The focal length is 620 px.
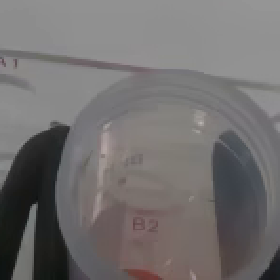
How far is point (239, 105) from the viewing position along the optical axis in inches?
3.78

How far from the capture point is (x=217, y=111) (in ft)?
0.325

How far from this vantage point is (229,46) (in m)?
0.250

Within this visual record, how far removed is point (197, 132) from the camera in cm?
10.4

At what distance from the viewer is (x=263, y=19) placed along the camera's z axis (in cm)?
25.9

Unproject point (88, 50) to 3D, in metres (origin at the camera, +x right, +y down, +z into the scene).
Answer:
(-0.020, -0.035, 0.244)

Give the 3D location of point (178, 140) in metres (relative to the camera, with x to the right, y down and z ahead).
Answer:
(0.006, 0.000, 0.107)

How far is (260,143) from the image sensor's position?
0.095 m

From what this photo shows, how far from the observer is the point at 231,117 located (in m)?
0.098

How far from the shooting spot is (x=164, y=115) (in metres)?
0.102

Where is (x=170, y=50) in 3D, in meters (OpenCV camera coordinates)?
(0.011, -0.035, 0.247)

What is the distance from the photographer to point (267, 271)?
0.292 feet
